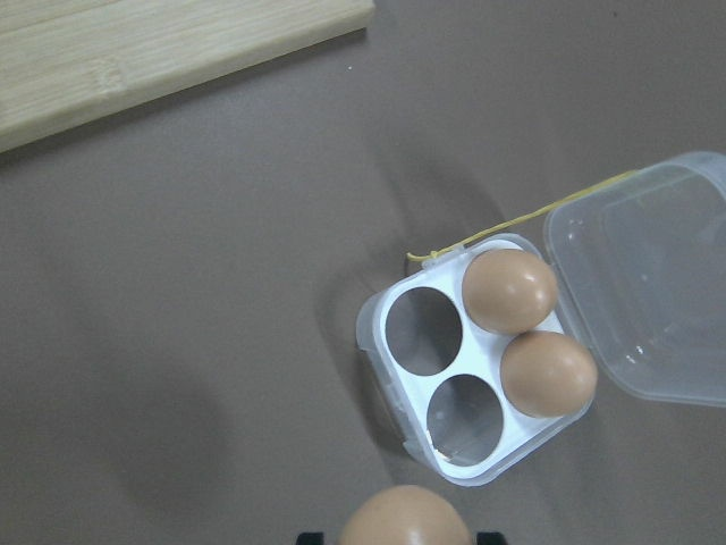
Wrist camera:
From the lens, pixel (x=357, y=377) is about 0.271m away.
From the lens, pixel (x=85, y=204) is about 0.242m away.
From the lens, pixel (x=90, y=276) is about 0.238m away.
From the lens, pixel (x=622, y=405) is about 0.324m away.
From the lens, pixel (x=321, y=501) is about 0.256m away.
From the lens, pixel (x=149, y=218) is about 0.250m away.
